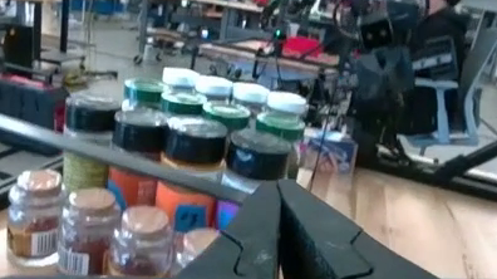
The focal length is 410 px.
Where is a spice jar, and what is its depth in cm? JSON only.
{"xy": [37, 195], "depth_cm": 27.0}
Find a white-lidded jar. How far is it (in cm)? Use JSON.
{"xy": [215, 86], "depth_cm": 47.0}
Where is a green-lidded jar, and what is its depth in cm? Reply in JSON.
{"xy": [231, 113], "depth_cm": 35.7}
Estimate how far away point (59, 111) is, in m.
2.401
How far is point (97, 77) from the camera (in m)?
4.313
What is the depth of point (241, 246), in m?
0.068
